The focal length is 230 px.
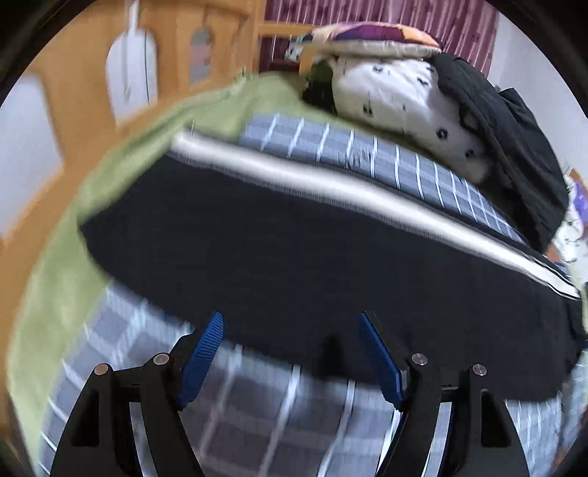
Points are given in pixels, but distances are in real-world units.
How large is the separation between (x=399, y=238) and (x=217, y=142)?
25.4 centimetres

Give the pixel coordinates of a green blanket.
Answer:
(66, 257)

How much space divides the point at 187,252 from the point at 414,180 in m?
0.343

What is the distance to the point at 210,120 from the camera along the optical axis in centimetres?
34.5

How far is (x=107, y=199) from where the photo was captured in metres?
0.201

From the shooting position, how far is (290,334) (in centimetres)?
14.9

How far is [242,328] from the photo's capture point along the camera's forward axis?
0.148m

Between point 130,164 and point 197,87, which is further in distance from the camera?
point 197,87

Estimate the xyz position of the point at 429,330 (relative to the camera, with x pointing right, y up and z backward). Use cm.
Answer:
(11.7, -6.4, -15.7)

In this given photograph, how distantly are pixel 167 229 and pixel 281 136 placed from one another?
24.3 centimetres

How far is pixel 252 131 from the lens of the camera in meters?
0.327

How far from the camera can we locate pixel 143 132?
28.6 centimetres

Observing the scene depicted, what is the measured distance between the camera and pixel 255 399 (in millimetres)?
122

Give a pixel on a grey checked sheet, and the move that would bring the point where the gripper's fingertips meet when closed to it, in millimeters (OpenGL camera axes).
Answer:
(257, 404), offset (-20, -60, 11)

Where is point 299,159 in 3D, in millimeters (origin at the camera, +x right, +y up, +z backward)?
(12, 121, -270)

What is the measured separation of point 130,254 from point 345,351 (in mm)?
192

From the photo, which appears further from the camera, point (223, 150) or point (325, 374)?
point (223, 150)

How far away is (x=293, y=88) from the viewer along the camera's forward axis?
23.10 inches

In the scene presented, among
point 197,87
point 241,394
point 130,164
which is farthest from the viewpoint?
point 197,87
